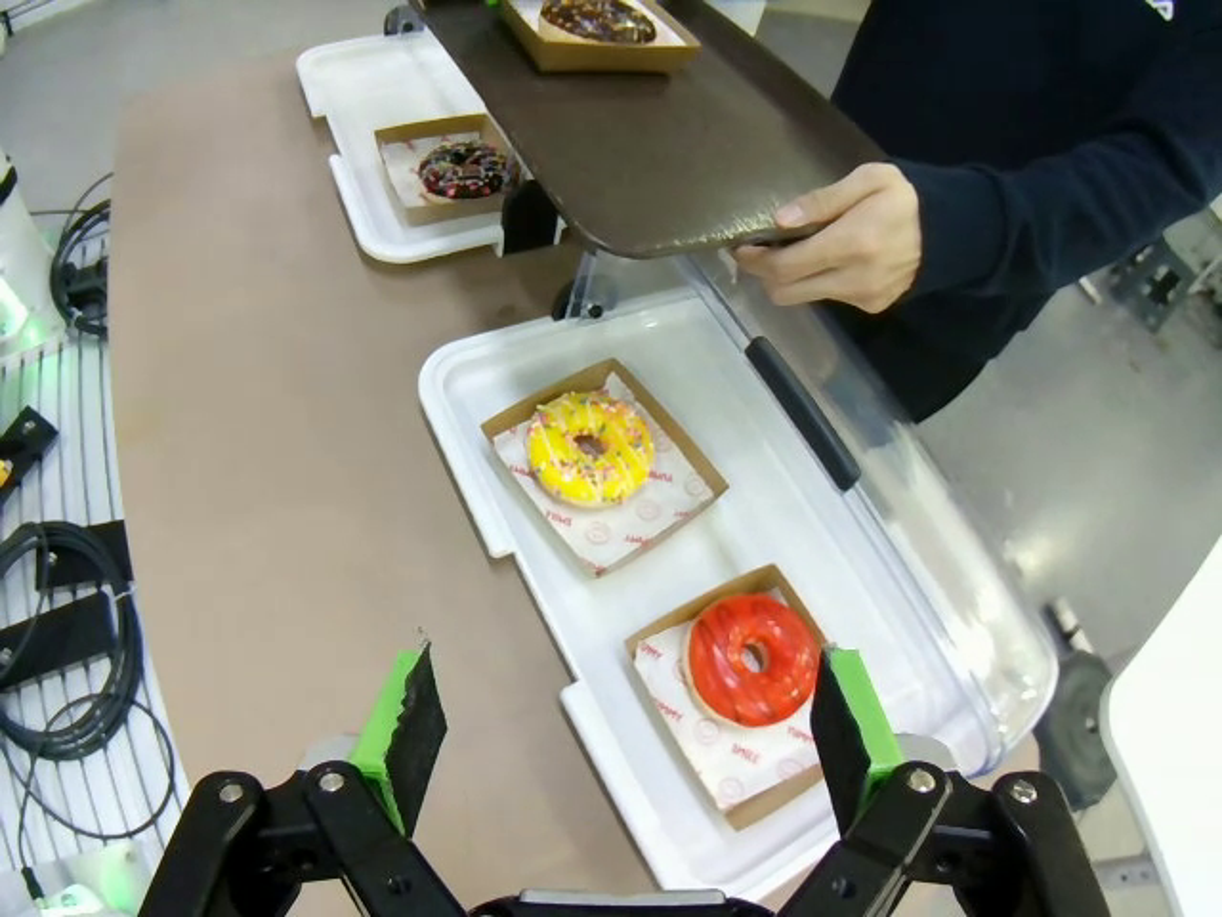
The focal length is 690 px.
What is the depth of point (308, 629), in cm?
42.9
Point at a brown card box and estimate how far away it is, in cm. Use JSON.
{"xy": [760, 581], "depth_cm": 48.1}
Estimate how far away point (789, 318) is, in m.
0.423
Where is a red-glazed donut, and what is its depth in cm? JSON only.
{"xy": [739, 631], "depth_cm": 45.1}
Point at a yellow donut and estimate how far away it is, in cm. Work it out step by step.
Position in the image: (587, 440)
Opposite edges: (527, 449), (653, 449)
Apparent size = 653 - 527 = 126 px
True size: about 9.6 cm
Distance = focal length * true size / apparent size = 690 * 9.6 / 126 = 52.6 cm
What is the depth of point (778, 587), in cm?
48.1
